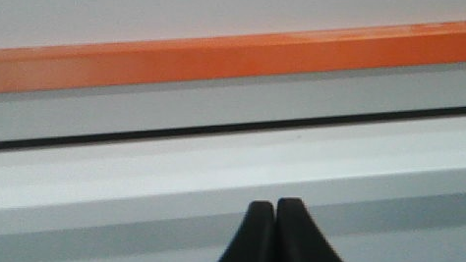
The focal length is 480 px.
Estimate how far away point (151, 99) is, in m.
0.330
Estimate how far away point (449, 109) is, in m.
0.366
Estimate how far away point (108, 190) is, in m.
0.294
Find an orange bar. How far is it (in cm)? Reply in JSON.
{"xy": [27, 69], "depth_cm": 29.8}
